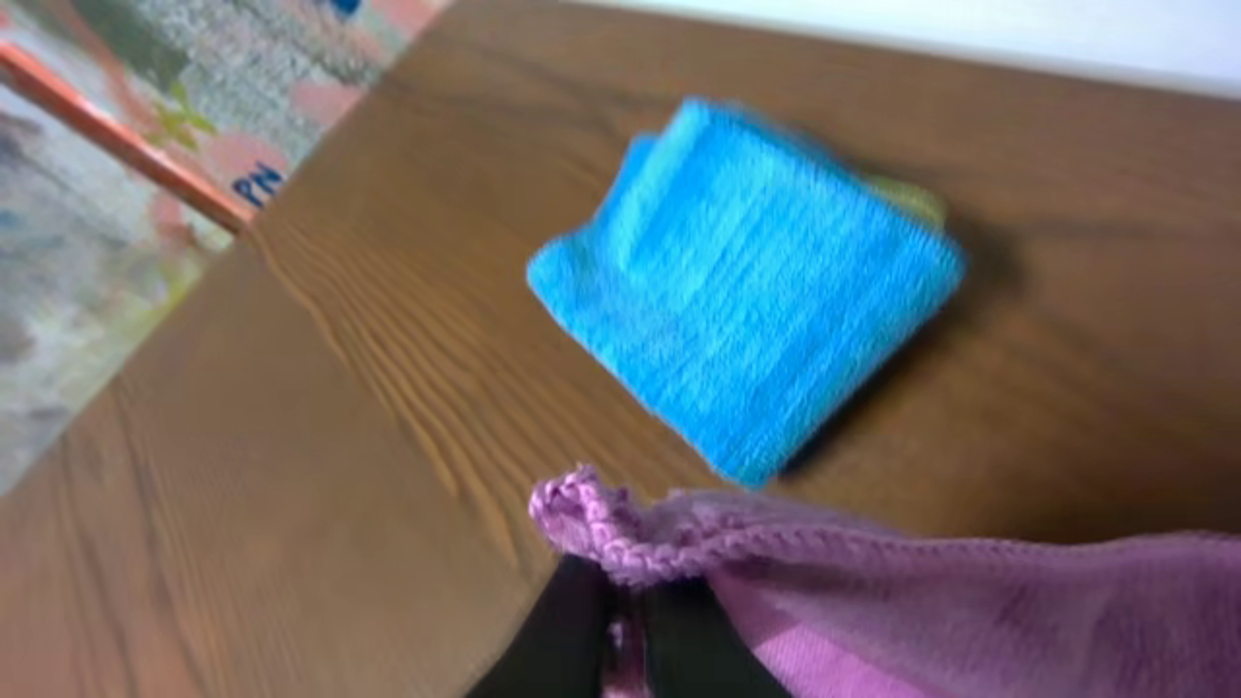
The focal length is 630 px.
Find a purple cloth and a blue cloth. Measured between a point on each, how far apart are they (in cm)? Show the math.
Purple cloth: at (1096, 617), depth ≈ 17.2 cm
Blue cloth: at (747, 280), depth ≈ 25.7 cm
Offset in the image plane ≈ 12.9 cm
Depth offset = 25.7 - 17.2 = 8.5 cm
Distance = √(offset in the image plane² + depth offset²) = √(12.9² + 8.5²) = 15.4 cm
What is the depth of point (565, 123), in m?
0.458
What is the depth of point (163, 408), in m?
0.537
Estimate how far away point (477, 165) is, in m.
0.485
